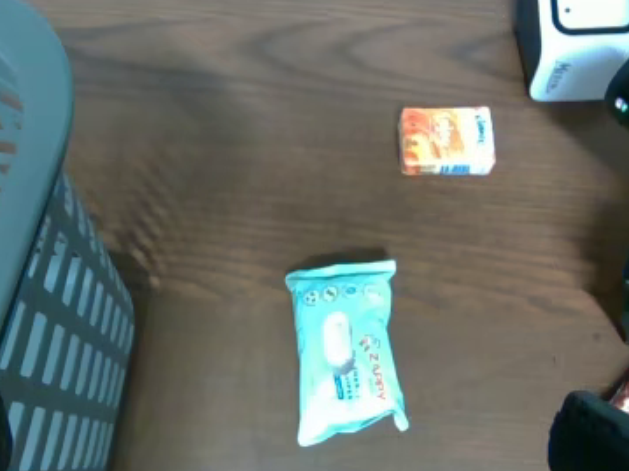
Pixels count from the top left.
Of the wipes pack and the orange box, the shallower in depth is the wipes pack.
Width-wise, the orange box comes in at 0.076 m.
